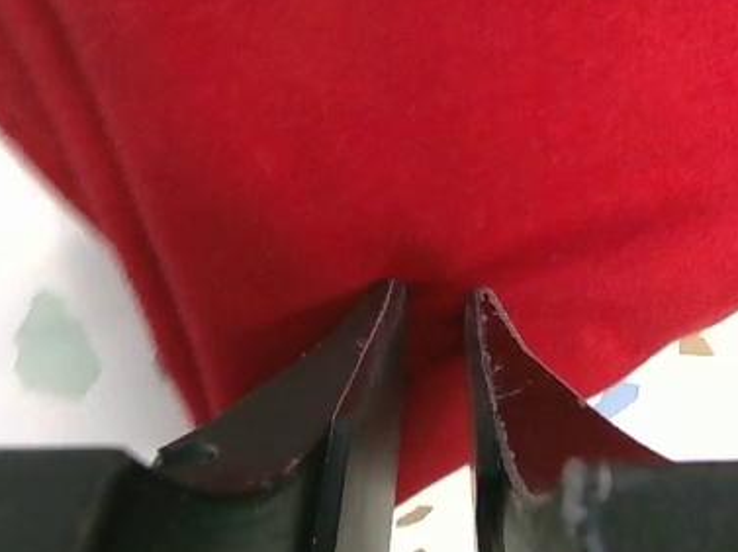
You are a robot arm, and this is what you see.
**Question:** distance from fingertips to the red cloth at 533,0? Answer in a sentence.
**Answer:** From the fingertips, the distance to the red cloth at 533,0 comes to 6.1 centimeters.

